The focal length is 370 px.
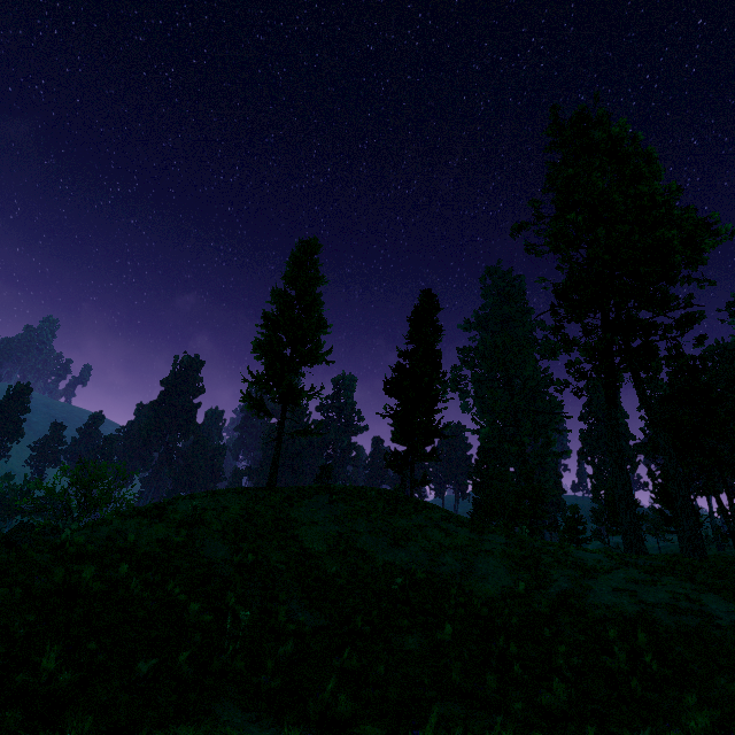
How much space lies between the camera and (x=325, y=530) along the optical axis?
49.2 ft

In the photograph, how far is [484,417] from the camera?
78.6 metres

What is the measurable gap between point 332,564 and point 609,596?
920 centimetres

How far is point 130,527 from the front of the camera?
41.4ft

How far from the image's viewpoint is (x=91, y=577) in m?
7.39

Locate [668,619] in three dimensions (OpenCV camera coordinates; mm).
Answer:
(8581, 7176, 10461)

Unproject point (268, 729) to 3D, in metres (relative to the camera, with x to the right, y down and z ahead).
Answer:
(-1.22, 4.43, 4.50)

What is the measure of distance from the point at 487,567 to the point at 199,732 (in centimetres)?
1239

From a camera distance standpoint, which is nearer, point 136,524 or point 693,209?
point 136,524

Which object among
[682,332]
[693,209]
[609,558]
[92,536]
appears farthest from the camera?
[693,209]

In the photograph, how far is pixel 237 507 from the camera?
1548 cm

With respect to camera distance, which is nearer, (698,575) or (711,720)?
(711,720)

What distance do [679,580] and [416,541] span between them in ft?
31.6

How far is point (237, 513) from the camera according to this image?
1477cm

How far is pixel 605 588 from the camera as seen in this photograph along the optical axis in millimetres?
12570

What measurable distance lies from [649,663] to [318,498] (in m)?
12.8

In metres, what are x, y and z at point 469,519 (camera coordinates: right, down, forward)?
(5.67, 8.49, 20.52)

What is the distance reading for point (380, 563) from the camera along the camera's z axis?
1324cm

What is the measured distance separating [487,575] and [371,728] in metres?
10.1

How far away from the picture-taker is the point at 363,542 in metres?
14.7

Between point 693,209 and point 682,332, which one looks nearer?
point 682,332

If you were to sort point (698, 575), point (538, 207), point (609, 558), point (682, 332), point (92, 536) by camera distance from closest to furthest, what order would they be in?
point (92, 536)
point (698, 575)
point (609, 558)
point (682, 332)
point (538, 207)

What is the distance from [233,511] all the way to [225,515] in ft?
1.45
